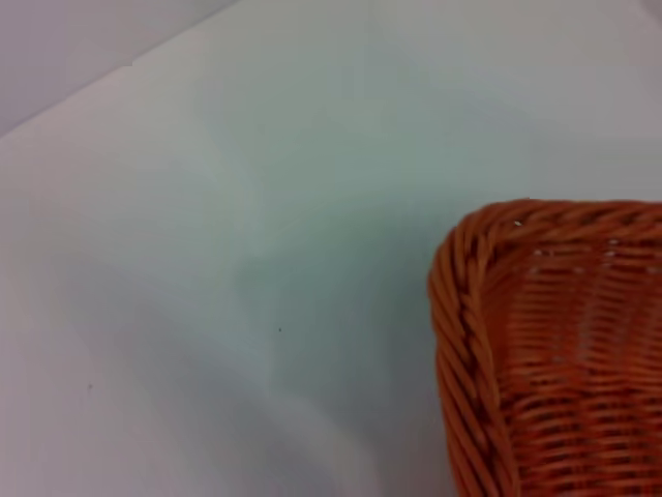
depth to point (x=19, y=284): 320 millimetres.
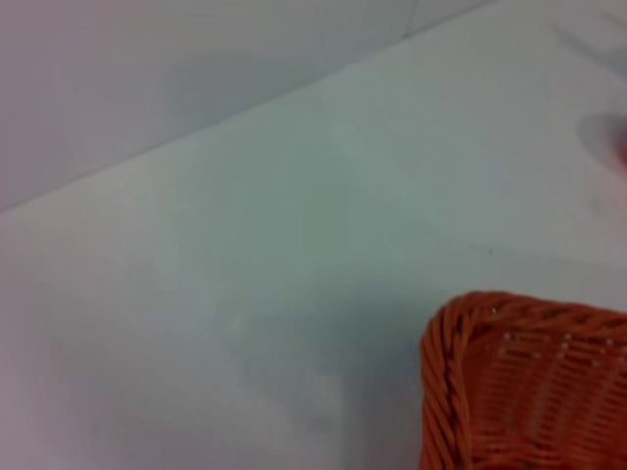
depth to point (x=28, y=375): 320 millimetres.
